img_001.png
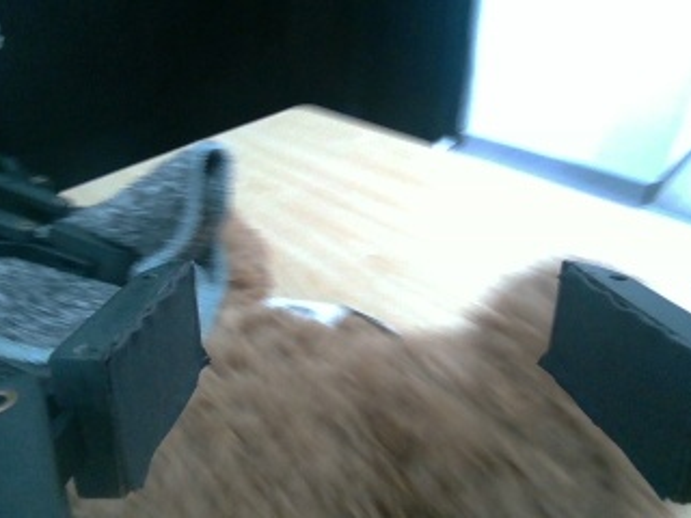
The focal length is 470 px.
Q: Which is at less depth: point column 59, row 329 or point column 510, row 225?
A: Point column 59, row 329
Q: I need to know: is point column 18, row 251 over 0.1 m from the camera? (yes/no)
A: Yes
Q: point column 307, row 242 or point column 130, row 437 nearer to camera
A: Point column 130, row 437
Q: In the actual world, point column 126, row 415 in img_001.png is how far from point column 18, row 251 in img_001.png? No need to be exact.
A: 0.18 m
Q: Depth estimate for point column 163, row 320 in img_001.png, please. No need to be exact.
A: 0.08 m
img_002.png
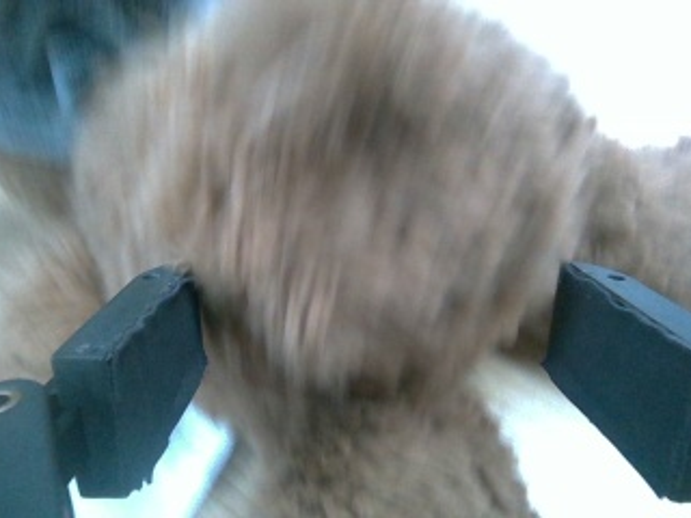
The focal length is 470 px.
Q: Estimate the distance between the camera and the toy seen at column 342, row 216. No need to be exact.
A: 0.09 m
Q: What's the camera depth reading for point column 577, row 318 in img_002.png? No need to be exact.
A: 0.10 m
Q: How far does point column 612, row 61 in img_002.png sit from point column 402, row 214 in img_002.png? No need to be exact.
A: 0.30 m
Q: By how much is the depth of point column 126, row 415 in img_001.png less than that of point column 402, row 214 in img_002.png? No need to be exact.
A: 0.03 m
